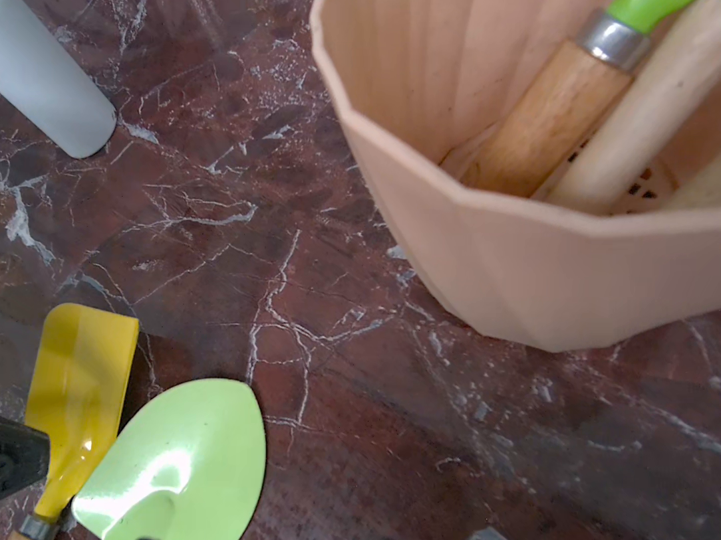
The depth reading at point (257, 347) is 8.6in.
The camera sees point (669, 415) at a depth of 7.2in.
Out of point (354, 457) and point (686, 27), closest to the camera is point (686, 27).
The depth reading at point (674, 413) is 7.2in.
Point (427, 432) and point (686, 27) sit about 5.5in from each other.
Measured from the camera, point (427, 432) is 7.5in away.
